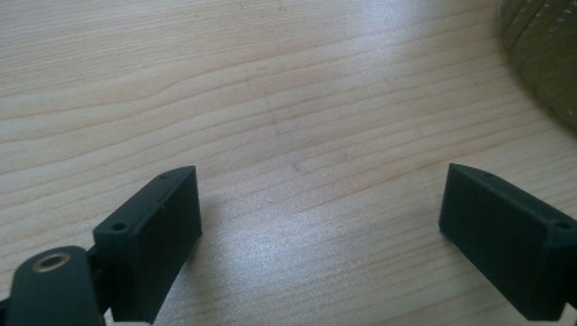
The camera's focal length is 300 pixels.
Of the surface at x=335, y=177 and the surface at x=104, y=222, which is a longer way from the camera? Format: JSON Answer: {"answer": "surface at x=335, y=177"}
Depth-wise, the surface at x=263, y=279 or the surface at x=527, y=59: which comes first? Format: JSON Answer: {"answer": "surface at x=263, y=279"}
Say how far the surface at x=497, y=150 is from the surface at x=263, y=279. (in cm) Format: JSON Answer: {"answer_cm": 10.7}
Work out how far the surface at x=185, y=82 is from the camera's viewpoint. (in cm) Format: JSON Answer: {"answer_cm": 13.7}
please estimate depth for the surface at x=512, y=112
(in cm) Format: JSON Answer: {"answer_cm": 13.0}
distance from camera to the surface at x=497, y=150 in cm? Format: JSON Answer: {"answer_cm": 12.2}
